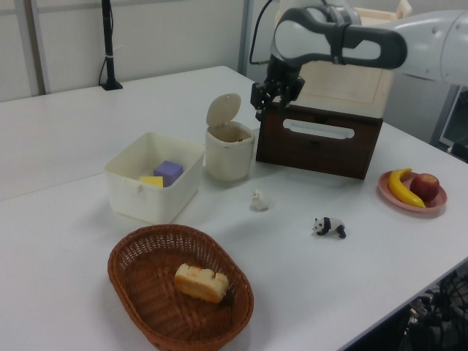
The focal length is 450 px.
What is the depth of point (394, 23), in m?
0.698
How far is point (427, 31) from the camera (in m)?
0.668
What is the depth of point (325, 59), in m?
0.771
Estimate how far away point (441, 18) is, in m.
0.667
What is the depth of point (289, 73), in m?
0.980
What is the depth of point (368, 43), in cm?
70.6
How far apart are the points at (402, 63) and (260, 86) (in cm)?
37.4
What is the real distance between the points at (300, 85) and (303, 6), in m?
0.230
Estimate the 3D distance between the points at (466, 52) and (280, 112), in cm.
53.2
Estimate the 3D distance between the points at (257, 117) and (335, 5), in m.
0.328
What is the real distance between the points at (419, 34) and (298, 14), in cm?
21.3
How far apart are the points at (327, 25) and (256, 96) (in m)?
0.295
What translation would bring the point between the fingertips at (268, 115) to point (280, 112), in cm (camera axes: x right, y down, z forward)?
3.0, -0.8, 0.9
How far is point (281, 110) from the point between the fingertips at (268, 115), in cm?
3.5
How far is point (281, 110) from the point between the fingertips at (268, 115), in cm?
3.6
